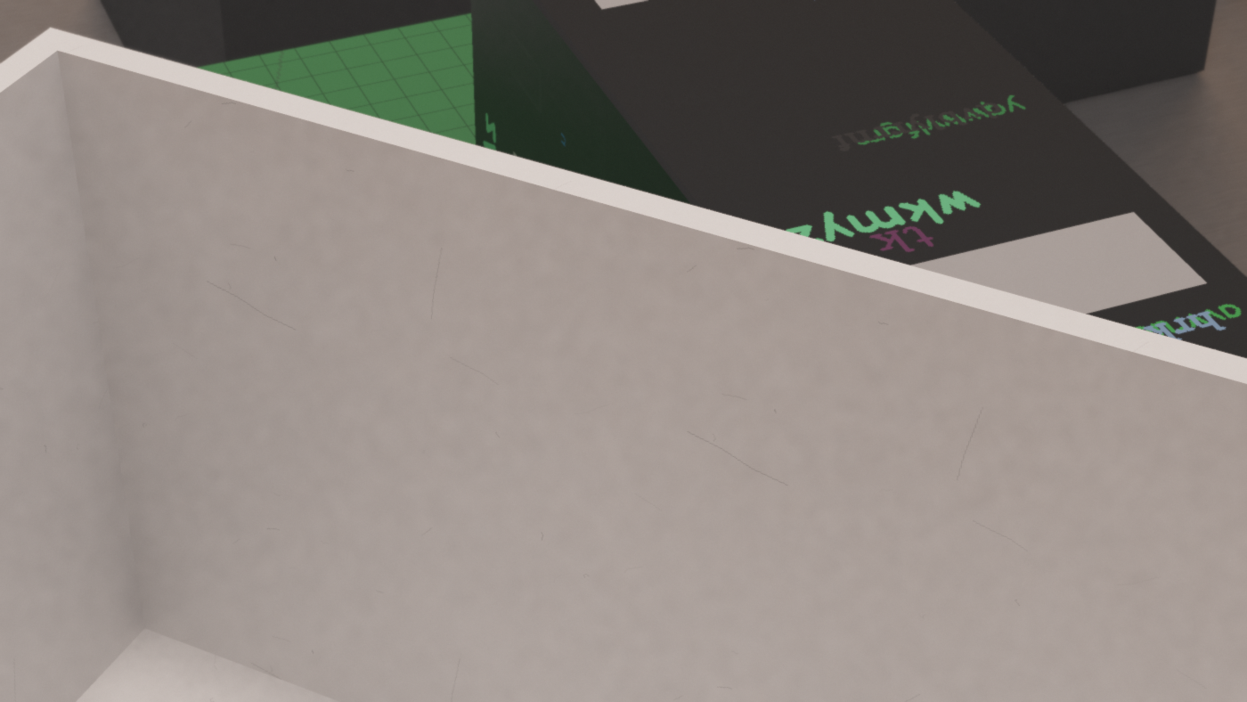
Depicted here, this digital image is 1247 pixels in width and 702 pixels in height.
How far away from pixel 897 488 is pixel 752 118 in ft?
0.406

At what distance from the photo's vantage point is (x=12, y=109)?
35.1cm

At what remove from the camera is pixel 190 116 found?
352 mm

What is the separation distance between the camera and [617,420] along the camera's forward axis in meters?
0.347

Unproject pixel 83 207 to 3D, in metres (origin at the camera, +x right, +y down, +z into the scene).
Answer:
(-0.083, -0.022, 0.373)

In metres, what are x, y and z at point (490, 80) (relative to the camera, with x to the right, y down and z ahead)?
(-0.028, -0.057, 0.512)

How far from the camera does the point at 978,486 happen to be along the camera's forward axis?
0.323 metres

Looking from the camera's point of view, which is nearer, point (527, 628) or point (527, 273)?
point (527, 273)

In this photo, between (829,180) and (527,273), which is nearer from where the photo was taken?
(527,273)

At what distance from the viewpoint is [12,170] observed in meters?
0.355

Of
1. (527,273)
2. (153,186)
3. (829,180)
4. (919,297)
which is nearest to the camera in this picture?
(919,297)

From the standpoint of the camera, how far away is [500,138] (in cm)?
51.5

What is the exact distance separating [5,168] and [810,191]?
139 millimetres

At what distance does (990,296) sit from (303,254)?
4.17 inches

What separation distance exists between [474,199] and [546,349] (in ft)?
0.082

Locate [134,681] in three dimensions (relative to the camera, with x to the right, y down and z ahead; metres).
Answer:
(-0.084, 0.057, 0.417)

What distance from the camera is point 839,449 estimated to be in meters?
0.331

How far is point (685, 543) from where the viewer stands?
13.96 inches

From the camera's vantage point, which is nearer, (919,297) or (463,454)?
(919,297)

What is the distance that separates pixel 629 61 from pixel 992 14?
1.413m

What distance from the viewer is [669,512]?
0.352 m

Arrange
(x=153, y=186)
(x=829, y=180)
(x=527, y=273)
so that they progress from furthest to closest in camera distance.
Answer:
(x=829, y=180) > (x=153, y=186) > (x=527, y=273)

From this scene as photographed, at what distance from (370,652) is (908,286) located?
5.27 inches
